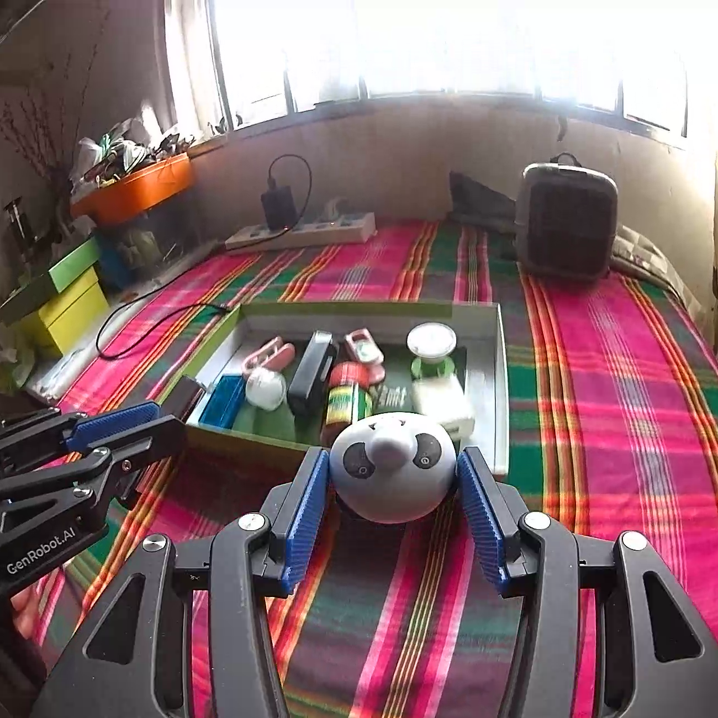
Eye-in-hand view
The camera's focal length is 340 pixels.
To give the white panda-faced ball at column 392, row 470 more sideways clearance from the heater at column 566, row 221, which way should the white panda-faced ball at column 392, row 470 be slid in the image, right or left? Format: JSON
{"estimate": "left"}
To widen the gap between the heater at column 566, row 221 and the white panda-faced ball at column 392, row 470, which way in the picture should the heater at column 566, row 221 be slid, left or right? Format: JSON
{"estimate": "right"}
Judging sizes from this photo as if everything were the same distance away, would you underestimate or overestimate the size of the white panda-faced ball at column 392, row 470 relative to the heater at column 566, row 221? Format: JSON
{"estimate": "overestimate"}
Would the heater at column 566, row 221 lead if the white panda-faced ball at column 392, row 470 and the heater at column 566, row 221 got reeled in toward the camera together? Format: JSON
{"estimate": "no"}
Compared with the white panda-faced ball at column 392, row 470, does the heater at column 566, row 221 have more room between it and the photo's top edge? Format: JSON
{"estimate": "no"}
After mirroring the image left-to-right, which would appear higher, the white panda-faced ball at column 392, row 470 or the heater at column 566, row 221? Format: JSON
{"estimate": "the heater"}
